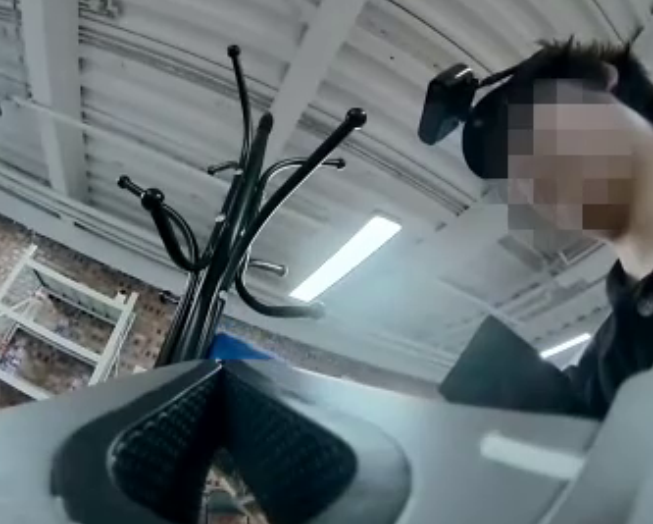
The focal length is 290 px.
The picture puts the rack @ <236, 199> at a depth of 0.38 m.
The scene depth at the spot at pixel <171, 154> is 2.06 m.
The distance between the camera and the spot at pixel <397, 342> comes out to 3.71 m.
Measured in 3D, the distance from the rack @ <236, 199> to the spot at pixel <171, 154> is 2.16 m.
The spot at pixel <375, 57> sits 1.51 m from the camera.
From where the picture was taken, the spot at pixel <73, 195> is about 2.11 m away.
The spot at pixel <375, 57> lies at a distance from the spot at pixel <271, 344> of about 2.82 m.
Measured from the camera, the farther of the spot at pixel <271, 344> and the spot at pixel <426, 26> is the spot at pixel <271, 344>.
